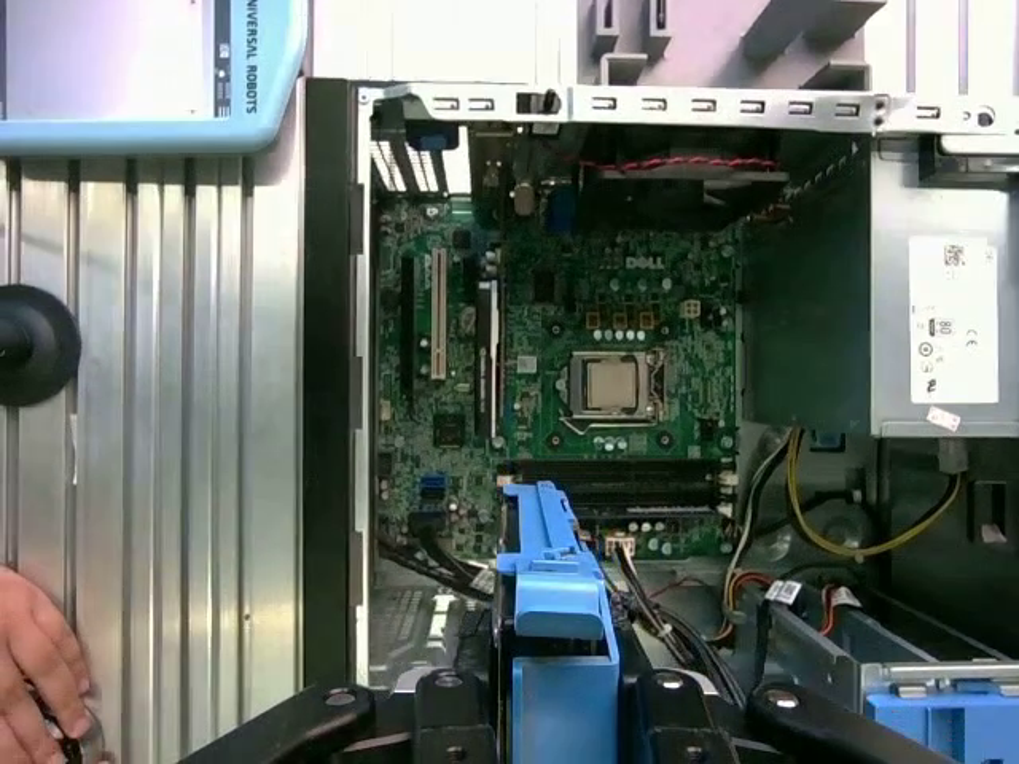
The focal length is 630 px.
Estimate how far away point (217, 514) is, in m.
0.439
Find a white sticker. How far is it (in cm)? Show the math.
Pixel: (952, 269)
Edge pixels: (953, 237), (954, 401)
Span in pixels = √((954 - 953)² + (401 - 237)²) = 164 px
True span ≈ 7.7 cm
Depth = focal length · true span / span in pixels = 630 · 7.7 / 164 = 29.6 cm
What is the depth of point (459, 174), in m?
0.386
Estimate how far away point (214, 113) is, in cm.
40.2
